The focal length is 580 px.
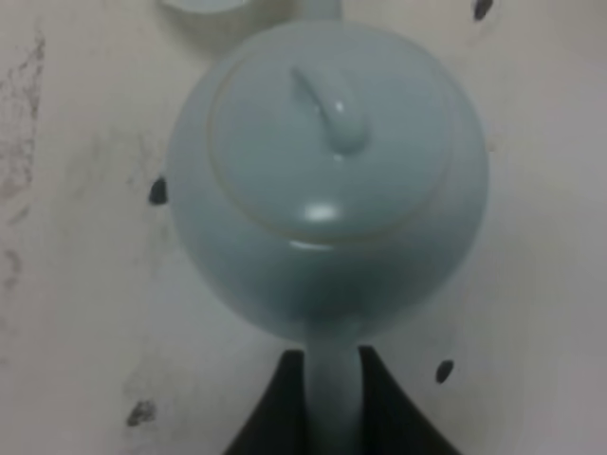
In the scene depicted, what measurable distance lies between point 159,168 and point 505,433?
22.7cm

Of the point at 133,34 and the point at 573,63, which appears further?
the point at 573,63

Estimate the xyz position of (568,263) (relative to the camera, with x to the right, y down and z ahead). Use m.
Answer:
(0.141, 0.019, 0.313)

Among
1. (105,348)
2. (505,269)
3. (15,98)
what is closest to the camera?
(15,98)

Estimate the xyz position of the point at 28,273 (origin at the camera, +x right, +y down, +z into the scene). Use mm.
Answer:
(-97, 16, 205)

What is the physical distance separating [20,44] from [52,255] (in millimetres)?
73

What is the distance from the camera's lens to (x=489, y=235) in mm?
288

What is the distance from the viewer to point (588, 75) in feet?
0.991

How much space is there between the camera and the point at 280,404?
94 millimetres

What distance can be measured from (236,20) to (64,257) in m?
0.110

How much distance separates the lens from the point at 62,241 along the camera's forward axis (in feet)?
0.683

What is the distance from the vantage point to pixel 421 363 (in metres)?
0.281

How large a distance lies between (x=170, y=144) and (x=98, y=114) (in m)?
0.027

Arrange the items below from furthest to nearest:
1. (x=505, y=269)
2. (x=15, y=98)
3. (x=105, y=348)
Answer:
(x=505, y=269), (x=105, y=348), (x=15, y=98)

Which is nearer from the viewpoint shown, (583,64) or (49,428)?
(49,428)

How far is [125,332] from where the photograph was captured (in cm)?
22.1

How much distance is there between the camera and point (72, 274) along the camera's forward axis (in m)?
0.211

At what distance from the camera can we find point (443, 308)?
0.283m

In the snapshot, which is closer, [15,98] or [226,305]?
[15,98]

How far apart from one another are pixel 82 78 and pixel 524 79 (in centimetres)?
20.4

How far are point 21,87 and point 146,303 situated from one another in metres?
0.088

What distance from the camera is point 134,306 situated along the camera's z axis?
0.221m

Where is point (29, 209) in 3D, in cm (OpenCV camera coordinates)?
(-9.6, -0.7, 20.3)
